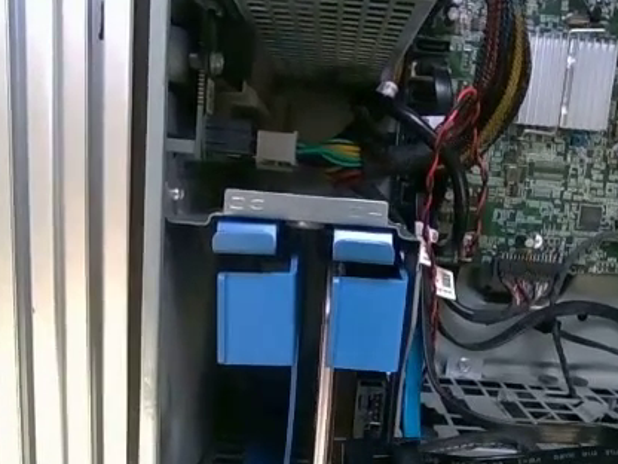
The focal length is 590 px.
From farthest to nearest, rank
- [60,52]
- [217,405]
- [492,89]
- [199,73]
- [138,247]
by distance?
[60,52] > [217,405] > [492,89] > [199,73] > [138,247]

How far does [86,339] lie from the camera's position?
0.321 metres

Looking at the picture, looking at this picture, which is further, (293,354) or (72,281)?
(72,281)

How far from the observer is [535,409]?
27.2 cm

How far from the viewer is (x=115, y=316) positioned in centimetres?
32.0

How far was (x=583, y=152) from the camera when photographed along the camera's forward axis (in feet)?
0.960

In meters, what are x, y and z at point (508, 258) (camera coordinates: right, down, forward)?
(0.102, 0.013, 0.297)

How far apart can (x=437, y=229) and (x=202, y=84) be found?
13.0cm

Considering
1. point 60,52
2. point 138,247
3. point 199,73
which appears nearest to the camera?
point 138,247

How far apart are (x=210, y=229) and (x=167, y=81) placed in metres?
0.040

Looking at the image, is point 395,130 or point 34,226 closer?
point 395,130

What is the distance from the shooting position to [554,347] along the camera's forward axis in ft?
1.025

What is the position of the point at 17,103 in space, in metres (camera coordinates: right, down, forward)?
(-0.149, -0.065, 0.312)

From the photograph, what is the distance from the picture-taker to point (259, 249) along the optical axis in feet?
0.518

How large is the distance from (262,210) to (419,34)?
0.168 m

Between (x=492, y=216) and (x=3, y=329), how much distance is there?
266mm

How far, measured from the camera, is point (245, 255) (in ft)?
0.535

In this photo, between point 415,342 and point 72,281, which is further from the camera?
point 72,281

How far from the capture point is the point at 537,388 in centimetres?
29.9

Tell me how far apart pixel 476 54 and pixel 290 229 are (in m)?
0.170

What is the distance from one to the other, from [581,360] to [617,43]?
0.164 metres

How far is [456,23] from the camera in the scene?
28.6 centimetres

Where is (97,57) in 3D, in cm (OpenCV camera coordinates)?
(-10.8, -8.8, 31.2)
